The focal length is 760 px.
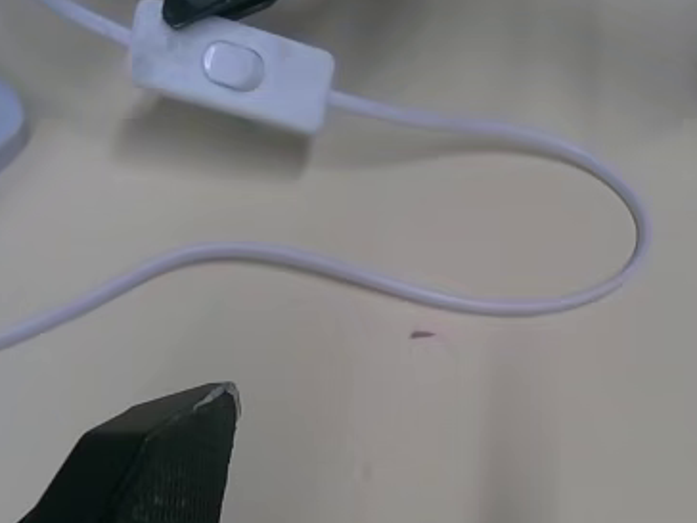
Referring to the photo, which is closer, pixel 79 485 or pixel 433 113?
pixel 79 485

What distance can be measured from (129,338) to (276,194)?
0.07 metres

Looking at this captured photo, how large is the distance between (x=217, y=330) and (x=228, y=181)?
5.7cm

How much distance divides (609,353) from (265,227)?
0.11m

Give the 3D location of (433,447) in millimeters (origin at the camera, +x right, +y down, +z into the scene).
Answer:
(21, 46, 183)

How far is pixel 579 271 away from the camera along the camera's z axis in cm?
22.9

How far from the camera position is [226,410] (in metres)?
0.10

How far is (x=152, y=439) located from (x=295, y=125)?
168 mm

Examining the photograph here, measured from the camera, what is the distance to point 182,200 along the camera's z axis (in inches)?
9.24

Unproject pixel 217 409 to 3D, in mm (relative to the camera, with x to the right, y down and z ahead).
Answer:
(-16, 19, 97)

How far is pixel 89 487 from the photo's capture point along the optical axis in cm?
7.0

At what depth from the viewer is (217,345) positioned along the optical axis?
0.20m

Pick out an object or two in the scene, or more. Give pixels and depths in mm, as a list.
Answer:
- switch (232, 62): 230 mm

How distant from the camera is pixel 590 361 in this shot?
205 millimetres

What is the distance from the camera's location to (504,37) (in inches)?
12.39

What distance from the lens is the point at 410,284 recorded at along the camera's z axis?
216 mm

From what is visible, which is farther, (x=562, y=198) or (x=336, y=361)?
(x=562, y=198)

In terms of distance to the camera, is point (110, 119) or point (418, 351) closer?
point (418, 351)
